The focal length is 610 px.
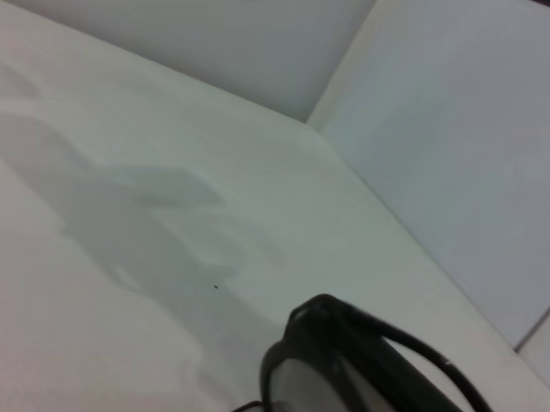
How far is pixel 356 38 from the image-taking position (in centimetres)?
72.2

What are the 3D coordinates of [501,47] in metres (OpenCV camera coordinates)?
(0.202, -0.142, 0.558)

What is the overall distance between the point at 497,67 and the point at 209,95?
11.27 inches

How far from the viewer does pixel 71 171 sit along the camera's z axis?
0.37m

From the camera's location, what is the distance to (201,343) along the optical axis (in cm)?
29.6

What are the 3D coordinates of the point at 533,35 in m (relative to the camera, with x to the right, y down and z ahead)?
(0.220, -0.146, 0.534)

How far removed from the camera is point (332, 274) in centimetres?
43.3

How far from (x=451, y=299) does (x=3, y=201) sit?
35.3 centimetres

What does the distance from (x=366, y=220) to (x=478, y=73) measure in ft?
0.55

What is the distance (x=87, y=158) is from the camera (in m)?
0.40

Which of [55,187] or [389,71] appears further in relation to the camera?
[389,71]

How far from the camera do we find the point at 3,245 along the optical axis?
11.24 inches

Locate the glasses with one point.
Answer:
[375, 383]

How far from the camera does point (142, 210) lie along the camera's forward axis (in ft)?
1.23

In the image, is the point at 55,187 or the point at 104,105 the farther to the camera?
the point at 104,105

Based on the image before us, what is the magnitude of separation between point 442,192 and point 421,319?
167 millimetres

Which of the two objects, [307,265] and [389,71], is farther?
[389,71]

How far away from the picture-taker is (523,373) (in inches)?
17.99
